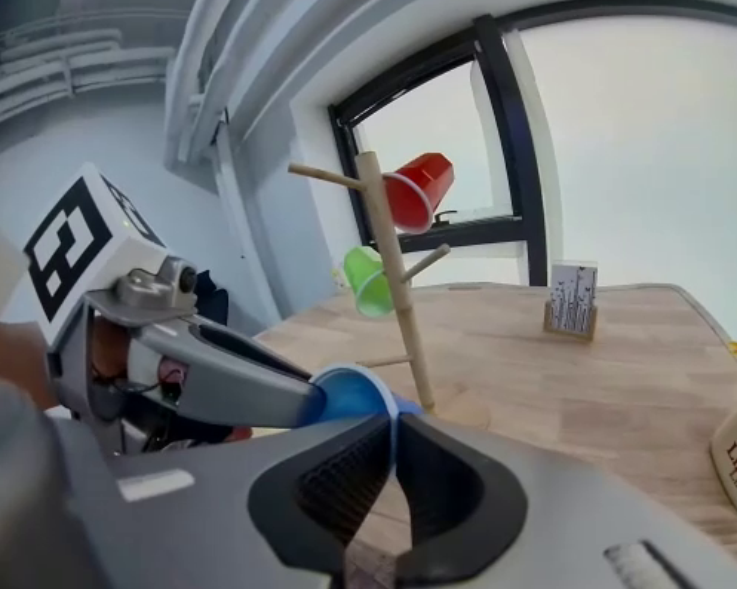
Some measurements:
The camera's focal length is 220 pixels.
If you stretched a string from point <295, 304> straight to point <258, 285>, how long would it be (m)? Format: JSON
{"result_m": 0.32}

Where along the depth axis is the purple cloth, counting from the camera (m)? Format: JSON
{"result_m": null}

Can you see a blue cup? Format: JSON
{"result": true}

